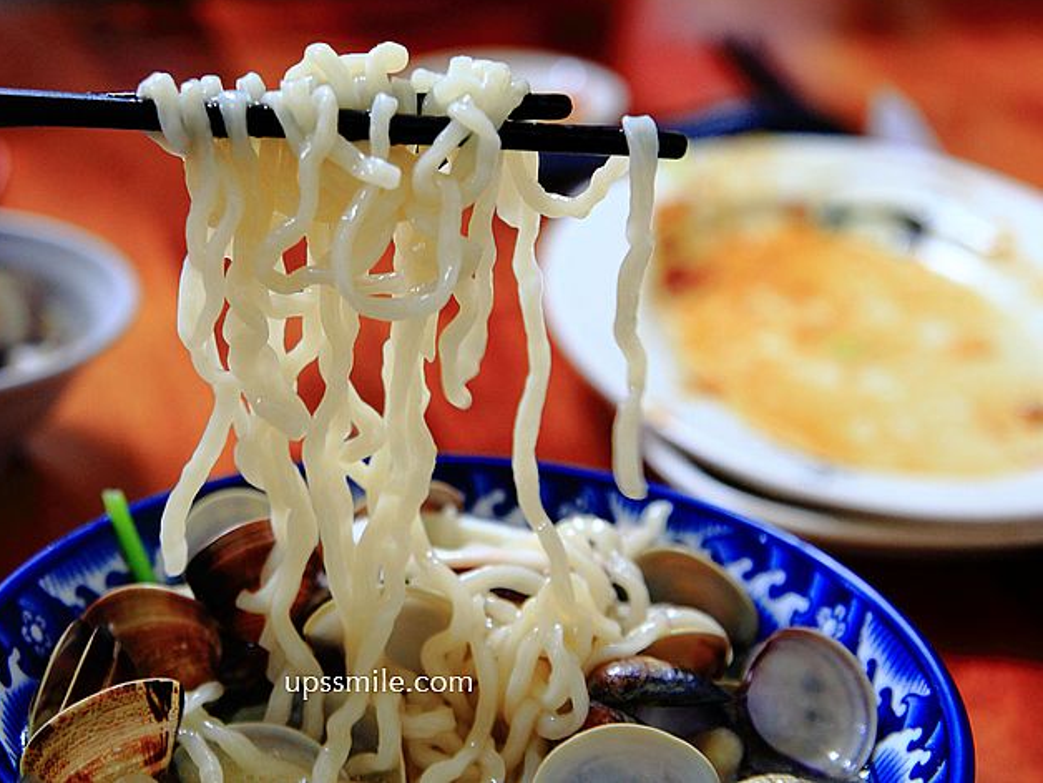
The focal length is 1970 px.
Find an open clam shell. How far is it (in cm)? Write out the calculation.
Position in the image: (811, 704)
Edges: (768, 639), (857, 772)
Size in pixels = sqrt((857 - 768)^2 + (772 - 639)^2) = 160 px
True size: about 3.3 cm
Depth = focal length * true size / size in pixels = 1970 * 3.3 / 160 = 40.6 cm
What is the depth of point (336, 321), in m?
0.40
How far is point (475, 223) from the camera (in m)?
0.39
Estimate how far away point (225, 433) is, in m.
0.40
